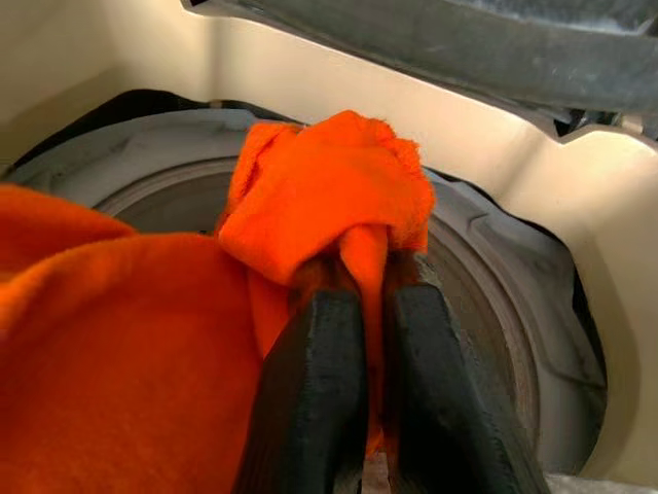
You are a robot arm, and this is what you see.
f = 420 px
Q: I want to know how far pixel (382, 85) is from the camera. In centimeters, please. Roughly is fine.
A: 33 cm
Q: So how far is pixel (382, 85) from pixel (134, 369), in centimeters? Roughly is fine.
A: 30 cm
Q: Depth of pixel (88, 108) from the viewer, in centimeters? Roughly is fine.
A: 31 cm
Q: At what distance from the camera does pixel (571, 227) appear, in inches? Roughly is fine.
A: 14 in
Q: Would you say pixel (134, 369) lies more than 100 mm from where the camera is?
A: no
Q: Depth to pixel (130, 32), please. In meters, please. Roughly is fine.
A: 0.31 m
